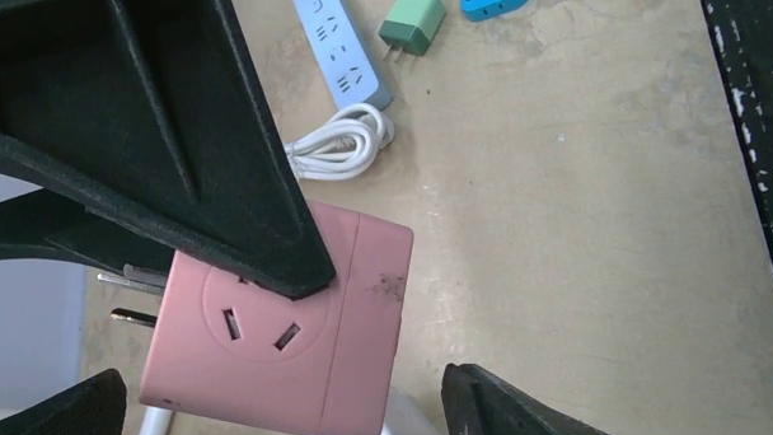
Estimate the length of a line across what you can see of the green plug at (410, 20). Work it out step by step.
Real size: about 4.4 cm
Opposite edges: (390, 10), (434, 33)
Size in the image = sqrt((434 - 390)^2 + (33 - 10)^2) = 50 px
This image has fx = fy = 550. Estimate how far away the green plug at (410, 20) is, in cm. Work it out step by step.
Depth = focal length * real size / size in the image = 550 * 4.4 / 50 = 48.4 cm
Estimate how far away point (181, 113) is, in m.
0.128
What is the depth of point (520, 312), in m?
0.383
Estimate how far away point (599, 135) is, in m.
0.376
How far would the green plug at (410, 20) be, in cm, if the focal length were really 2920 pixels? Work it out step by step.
Depth = focal length * real size / size in the image = 2920 * 4.4 / 50 = 257.0 cm
